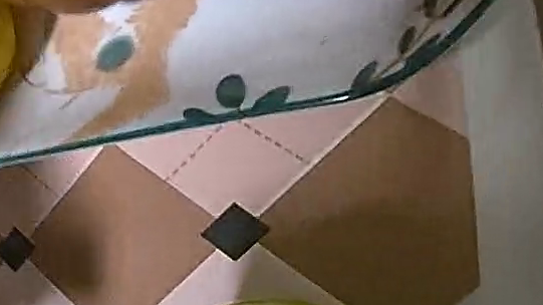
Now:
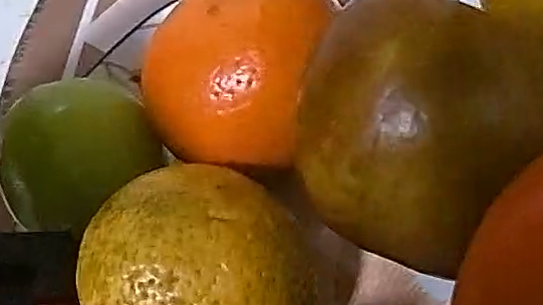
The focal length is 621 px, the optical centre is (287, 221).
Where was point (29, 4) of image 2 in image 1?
out of view
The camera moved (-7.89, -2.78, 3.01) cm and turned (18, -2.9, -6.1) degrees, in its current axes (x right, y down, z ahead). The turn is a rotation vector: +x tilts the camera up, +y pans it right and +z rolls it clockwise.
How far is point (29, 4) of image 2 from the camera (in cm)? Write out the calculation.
In image 1: out of view, so can't triangulate
Estimated depth ≈ 32.9 cm
